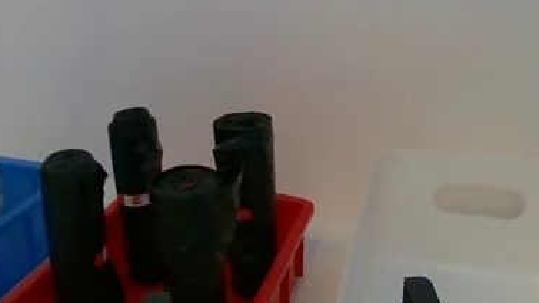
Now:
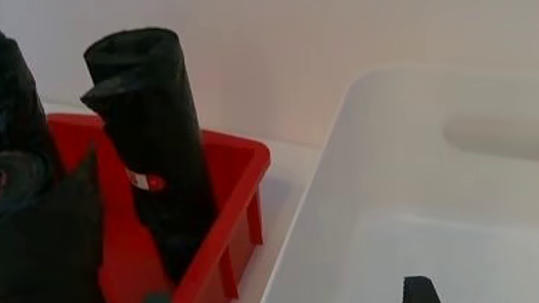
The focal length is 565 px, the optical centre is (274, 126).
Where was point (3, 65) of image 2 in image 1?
[149, 132]
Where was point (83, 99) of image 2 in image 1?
[212, 152]
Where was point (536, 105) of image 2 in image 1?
[495, 179]
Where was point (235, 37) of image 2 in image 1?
[281, 132]
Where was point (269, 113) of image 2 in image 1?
[300, 191]
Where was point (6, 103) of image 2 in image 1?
[150, 156]
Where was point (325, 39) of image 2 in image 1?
[348, 135]
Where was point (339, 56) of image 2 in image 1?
[357, 148]
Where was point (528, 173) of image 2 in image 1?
[492, 229]
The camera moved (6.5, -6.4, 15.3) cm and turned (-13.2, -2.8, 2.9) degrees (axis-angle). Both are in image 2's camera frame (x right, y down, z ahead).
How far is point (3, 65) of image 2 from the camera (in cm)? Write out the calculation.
In image 1: (149, 132)
Lens distortion: small
Without the rotation = (149, 132) rotated by (13.2, 2.8, -2.9) degrees = (172, 6)
Shift in x = 172 - 3 = 169 px
Pixels from centre = 172 - 274 = -102 px
Depth = (focal length * move right - pixels from centre * move ahead) / shift = (565 * 6.5 - (-102) * 15.3) / 169 = (3672.5 - (-1560.6)) / 169 = 5233.1 / 169 = 31.0 cm
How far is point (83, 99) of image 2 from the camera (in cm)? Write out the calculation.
In image 1: (212, 152)
Lens distortion: small
Without the rotation = (212, 152) rotated by (13.2, 2.8, -2.9) degrees = (237, 23)
Shift in x = 237 - 83 = 154 px
Pixels from centre = 237 - 274 = -37 px
Depth = (focal length * move right - pixels from centre * move ahead) / shift = (565 * 6.5 - (-37) * 15.3) / 154 = (3672.5 - (-566.1)) / 154 = 4238.6 / 154 = 27.5 cm
